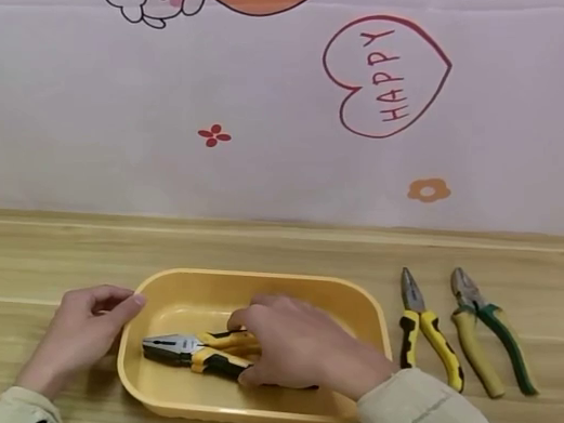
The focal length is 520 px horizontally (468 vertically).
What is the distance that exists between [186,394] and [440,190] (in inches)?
14.90

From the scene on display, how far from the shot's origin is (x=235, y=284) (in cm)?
54.9

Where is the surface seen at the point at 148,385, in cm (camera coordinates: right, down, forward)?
(-13.1, 19.2, 48.3)

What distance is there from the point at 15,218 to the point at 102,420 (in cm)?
34.0

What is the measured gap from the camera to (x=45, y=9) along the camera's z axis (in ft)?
1.404

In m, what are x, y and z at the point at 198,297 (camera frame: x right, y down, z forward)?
(-0.092, 0.107, 0.562)

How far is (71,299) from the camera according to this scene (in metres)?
0.443

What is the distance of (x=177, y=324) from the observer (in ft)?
1.717

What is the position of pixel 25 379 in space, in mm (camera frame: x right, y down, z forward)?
(-205, 151, 375)

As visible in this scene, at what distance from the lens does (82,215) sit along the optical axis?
2.155 feet

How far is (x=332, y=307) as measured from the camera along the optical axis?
1.837 ft

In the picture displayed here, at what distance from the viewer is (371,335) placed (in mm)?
561

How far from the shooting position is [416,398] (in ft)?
1.147

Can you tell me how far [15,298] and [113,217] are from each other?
6.89 inches

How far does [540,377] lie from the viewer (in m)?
0.551

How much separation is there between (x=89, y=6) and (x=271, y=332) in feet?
1.115
